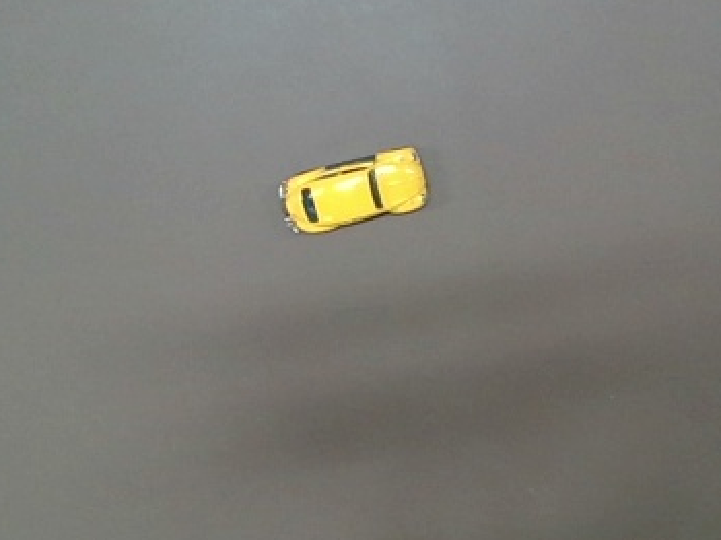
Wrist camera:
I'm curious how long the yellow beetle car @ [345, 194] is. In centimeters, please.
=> 10.6
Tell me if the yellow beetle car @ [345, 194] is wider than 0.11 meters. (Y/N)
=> N
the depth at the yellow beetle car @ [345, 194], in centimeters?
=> 58.4
